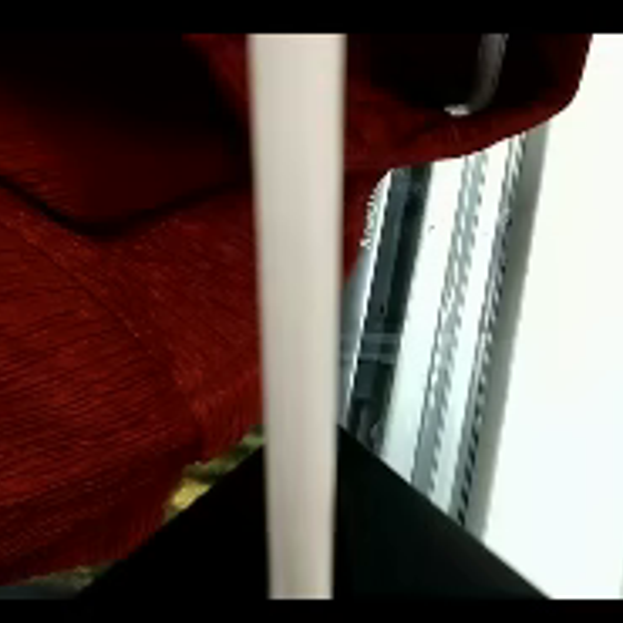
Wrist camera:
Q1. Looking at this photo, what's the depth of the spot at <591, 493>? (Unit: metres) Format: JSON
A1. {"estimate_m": 0.313}

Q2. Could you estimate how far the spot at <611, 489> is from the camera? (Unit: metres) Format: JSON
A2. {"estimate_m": 0.315}

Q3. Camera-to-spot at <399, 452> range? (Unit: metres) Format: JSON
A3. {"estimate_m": 0.296}

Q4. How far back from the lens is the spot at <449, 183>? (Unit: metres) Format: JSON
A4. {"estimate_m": 0.309}

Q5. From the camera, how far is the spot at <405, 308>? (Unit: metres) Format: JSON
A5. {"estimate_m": 0.301}

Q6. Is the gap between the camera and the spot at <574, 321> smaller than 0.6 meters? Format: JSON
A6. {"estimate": true}

